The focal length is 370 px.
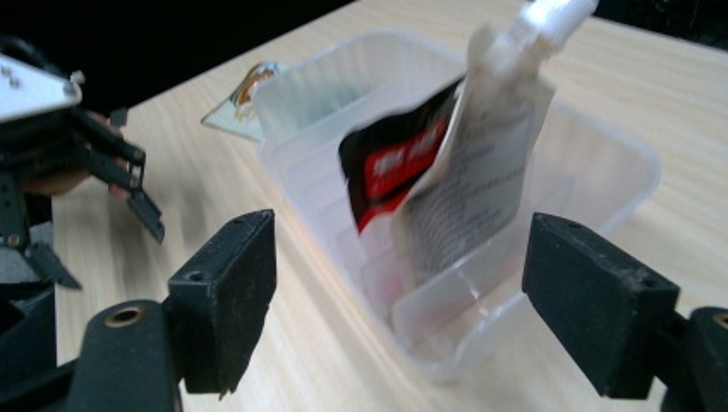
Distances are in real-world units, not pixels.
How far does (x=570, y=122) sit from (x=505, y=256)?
3.17 inches

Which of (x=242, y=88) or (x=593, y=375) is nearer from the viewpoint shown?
(x=593, y=375)

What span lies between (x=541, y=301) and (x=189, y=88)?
0.524 m

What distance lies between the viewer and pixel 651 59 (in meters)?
0.357

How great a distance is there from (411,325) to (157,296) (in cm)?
20.4

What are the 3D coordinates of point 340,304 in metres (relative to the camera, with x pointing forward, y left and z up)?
(0.252, 0.015, -0.067)

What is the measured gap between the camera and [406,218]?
0.525 ft

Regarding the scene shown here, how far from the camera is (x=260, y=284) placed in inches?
3.36

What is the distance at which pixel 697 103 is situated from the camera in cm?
30.8

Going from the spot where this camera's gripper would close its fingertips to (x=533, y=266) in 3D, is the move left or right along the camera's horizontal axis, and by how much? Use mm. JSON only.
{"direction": "right", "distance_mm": 35}

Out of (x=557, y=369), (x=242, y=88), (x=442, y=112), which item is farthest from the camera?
(x=242, y=88)

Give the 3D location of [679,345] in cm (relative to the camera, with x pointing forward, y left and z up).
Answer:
(6.1, -5.2, -2.3)

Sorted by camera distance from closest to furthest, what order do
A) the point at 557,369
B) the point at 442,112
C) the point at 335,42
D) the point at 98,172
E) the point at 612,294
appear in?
the point at 612,294
the point at 442,112
the point at 557,369
the point at 98,172
the point at 335,42

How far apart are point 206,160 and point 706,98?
17.99 inches

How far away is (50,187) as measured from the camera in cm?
29.0

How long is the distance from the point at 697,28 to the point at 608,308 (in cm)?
176.1

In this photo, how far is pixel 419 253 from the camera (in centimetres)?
17.9

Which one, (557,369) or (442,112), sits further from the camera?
(557,369)

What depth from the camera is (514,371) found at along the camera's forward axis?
0.206m

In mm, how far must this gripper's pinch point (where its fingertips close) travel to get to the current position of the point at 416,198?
46

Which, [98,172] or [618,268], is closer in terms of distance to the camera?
[618,268]

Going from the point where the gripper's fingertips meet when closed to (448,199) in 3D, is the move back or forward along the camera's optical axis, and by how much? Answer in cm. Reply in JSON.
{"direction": "forward", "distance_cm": 5.9}

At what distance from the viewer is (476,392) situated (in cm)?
20.3

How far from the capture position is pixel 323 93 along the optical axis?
31.1 cm

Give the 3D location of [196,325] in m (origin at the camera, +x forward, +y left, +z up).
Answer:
(0.064, 0.029, -0.021)

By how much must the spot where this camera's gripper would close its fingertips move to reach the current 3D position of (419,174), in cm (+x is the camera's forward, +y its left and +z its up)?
(6.9, -1.8, 2.2)

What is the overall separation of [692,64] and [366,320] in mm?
377
